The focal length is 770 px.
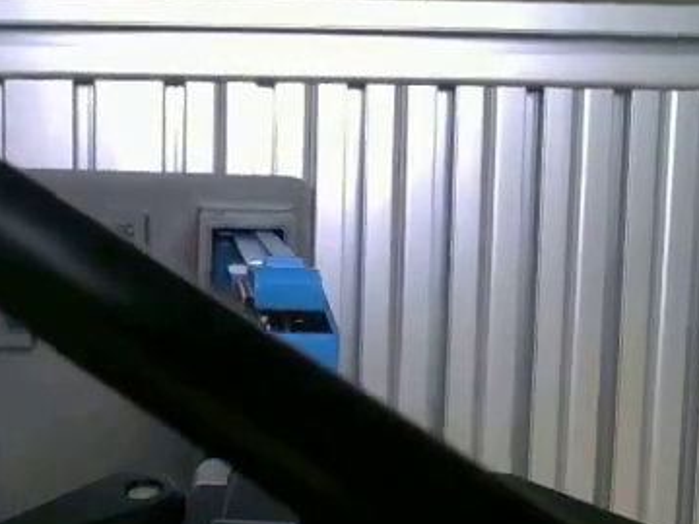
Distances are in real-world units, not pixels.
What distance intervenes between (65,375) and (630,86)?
28.3 cm

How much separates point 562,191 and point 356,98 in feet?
0.34

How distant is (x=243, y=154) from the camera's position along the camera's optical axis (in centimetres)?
33.1

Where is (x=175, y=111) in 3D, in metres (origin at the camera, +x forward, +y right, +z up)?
(0.326, -0.076, 0.066)

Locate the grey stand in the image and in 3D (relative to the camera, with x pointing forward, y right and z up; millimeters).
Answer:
[80,418], at (326, -118, -69)

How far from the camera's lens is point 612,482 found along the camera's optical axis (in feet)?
1.25

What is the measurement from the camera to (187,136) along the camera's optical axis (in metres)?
0.33

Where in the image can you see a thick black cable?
(10, 270)

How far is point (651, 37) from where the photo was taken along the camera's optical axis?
1.179 feet

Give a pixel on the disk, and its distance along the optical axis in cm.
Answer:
(282, 288), 17.4 cm

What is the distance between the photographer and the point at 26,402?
321mm

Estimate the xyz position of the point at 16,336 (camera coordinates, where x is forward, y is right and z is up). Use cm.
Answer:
(31.2, -14.2, -3.2)

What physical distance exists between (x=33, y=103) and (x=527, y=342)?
246mm

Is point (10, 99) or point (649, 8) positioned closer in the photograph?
point (10, 99)

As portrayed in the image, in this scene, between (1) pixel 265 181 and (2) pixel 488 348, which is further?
(2) pixel 488 348

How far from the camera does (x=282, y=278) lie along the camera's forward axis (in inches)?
6.97

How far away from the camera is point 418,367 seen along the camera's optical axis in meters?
0.36

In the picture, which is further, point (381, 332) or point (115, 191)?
point (381, 332)

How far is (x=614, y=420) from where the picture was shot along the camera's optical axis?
37.8 centimetres

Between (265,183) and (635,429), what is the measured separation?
208 mm
